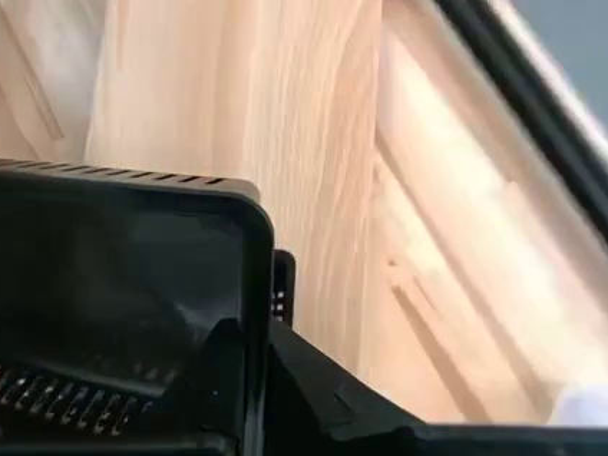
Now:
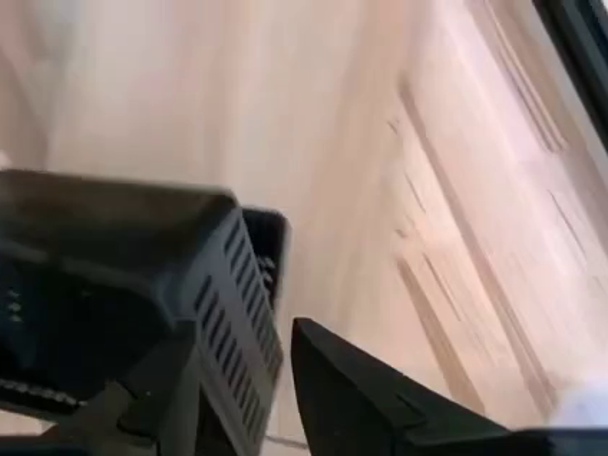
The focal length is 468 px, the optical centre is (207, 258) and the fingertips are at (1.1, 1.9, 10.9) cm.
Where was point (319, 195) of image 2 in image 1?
[318, 234]
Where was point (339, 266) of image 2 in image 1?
[342, 293]
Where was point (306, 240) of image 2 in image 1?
[312, 271]
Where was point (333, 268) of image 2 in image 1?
[338, 295]
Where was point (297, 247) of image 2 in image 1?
[304, 278]
